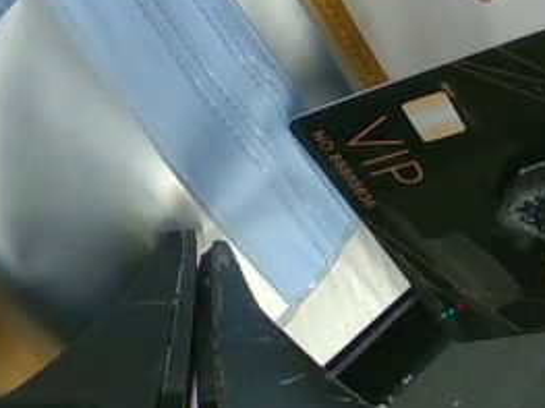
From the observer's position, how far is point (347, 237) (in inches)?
7.04

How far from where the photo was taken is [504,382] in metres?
0.245

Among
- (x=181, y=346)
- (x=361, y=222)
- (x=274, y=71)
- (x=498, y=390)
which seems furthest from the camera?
(x=498, y=390)

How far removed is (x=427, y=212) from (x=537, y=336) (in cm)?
10.0

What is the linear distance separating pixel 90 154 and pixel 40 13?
2.4 centimetres

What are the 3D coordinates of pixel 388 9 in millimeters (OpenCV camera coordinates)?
(26, -45, 187)

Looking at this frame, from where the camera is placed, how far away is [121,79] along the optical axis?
13.2 cm

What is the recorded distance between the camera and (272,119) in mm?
158

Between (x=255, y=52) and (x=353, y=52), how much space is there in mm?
31

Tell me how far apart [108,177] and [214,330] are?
0.143ft

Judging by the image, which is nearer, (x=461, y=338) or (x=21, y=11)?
(x=21, y=11)

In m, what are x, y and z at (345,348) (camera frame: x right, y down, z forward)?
(0.017, 0.035, 0.203)

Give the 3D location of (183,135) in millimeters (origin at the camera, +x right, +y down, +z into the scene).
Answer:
(-16, -12, 143)

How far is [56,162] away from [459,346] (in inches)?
5.58

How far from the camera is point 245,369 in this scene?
0.288 ft

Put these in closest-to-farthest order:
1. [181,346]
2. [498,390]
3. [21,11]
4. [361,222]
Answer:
1. [181,346]
2. [21,11]
3. [361,222]
4. [498,390]

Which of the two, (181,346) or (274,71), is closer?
(181,346)

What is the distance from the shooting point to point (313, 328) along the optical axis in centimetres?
19.2

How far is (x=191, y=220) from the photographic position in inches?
5.81

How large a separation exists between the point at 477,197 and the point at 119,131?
76 millimetres

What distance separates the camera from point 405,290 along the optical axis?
213 millimetres

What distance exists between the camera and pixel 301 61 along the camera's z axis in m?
0.162

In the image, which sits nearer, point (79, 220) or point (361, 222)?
point (79, 220)
